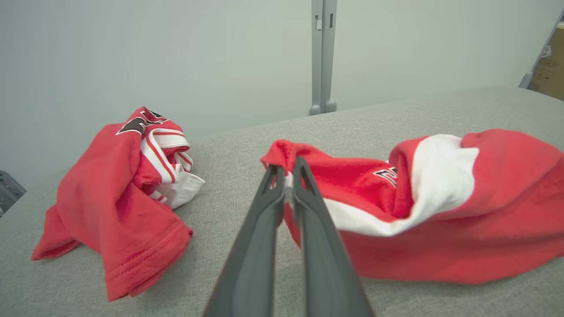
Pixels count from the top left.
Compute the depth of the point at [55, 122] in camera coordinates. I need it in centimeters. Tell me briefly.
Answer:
The camera is separated from the point at [55, 122] by 40.3 cm.
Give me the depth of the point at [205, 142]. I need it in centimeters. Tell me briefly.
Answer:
Looking through the camera, the point at [205, 142] is about 32.3 cm away.
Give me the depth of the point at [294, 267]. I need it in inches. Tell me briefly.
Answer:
From the lens, the point at [294, 267] is about 6.9 in away.
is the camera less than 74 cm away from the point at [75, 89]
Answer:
yes
